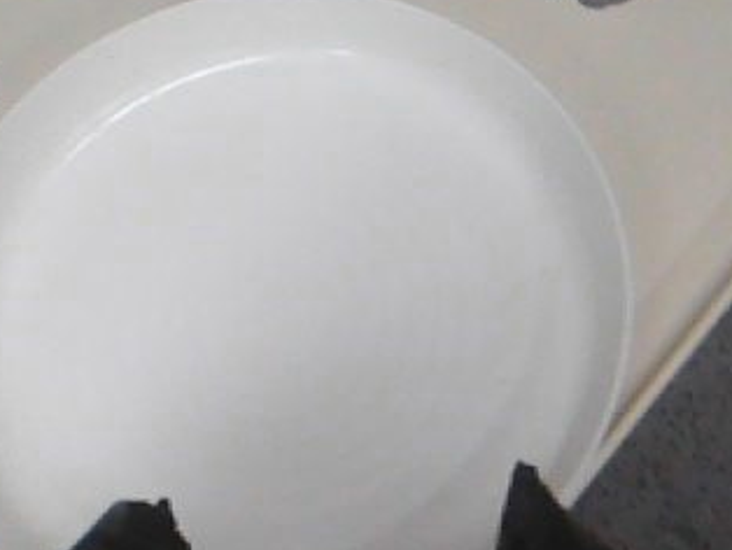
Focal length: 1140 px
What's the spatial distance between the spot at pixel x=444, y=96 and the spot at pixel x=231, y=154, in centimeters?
6.1 cm.
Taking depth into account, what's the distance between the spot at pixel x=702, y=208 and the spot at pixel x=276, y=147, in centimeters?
11.7 cm.
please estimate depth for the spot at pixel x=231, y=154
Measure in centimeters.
32.1 cm.
